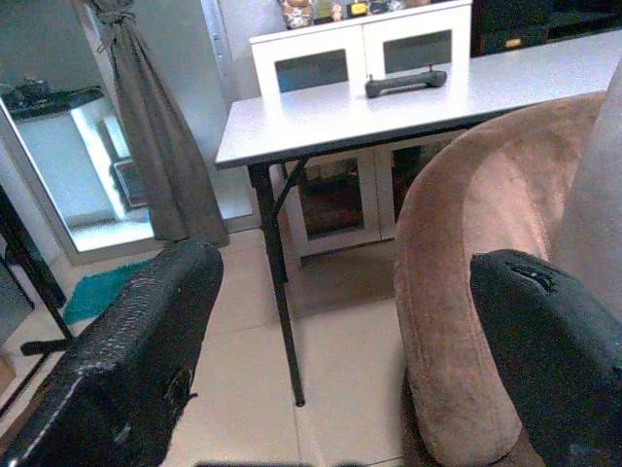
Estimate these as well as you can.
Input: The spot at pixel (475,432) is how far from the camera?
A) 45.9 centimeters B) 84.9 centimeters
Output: A)
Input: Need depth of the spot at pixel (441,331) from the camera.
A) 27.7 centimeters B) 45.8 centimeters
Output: B)
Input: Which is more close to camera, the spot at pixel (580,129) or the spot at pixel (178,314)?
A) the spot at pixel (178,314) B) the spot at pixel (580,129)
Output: A)
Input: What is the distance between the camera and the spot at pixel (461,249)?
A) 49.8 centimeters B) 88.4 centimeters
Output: A)
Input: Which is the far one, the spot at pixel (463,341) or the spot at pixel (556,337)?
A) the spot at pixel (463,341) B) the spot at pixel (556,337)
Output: A)
